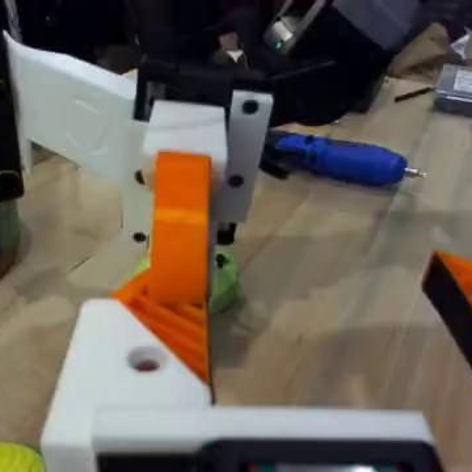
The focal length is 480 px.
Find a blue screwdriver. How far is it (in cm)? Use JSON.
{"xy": [357, 163], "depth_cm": 56.3}
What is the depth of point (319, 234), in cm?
49.6
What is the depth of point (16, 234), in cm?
43.7
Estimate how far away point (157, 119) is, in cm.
19.6
